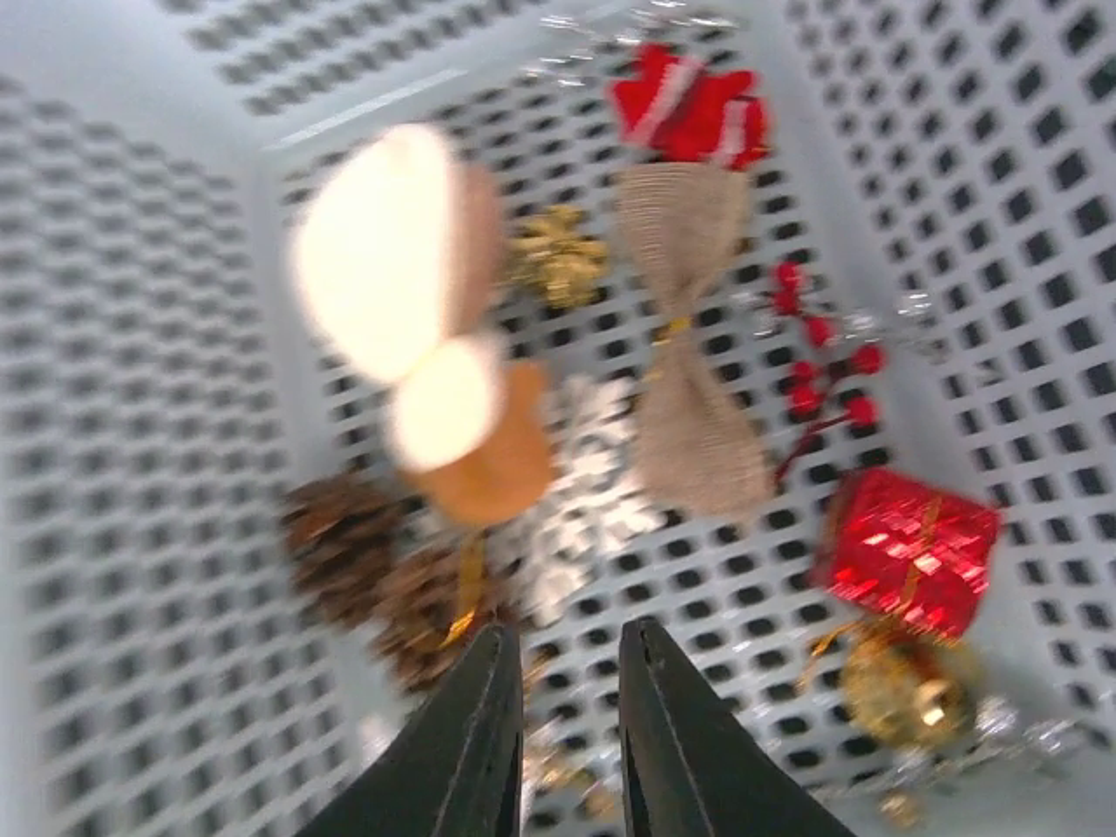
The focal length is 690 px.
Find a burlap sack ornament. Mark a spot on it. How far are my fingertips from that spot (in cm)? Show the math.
Where the fingertips would meet: at (570, 658), depth ≈ 9.6 cm
Burlap sack ornament: at (684, 213), depth ≈ 21.2 cm
Forward = object depth - fingertip depth = 21.2 - 9.6 = 11.6 cm
Right of the fingertips ≈ 3.9 cm
Down from the fingertips ≈ -9.8 cm
Distance = √(forward² + right² + down²) = √(11.6² + 3.9² + (-9.8)²) = 15.7 cm
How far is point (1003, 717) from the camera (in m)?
0.176
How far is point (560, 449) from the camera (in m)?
0.216
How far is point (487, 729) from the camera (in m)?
0.070
